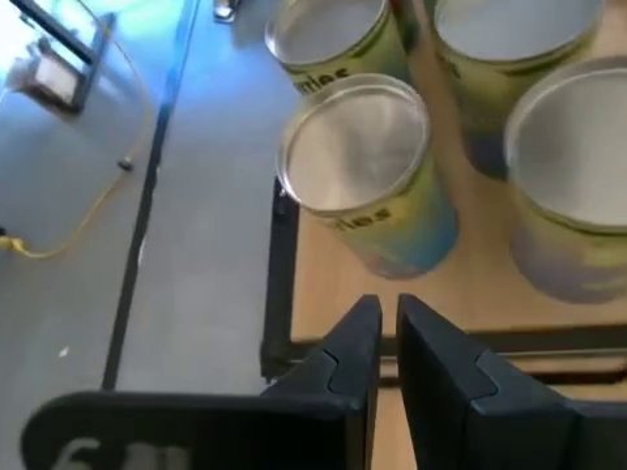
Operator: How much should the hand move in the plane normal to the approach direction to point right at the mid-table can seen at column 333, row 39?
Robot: It's 0.7 in to the left and 3.0 in up.
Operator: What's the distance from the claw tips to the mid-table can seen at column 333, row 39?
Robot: The mid-table can seen at column 333, row 39 is 6.1 in away.
